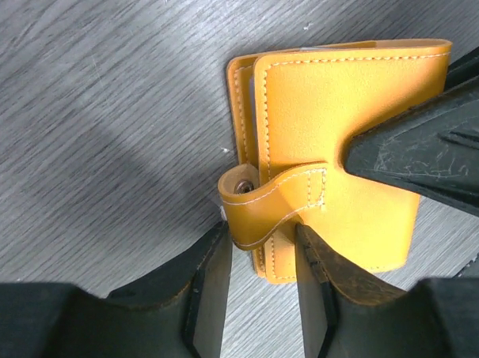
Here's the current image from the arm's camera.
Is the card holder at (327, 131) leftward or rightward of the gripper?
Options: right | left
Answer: right
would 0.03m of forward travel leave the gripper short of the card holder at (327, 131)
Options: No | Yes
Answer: No
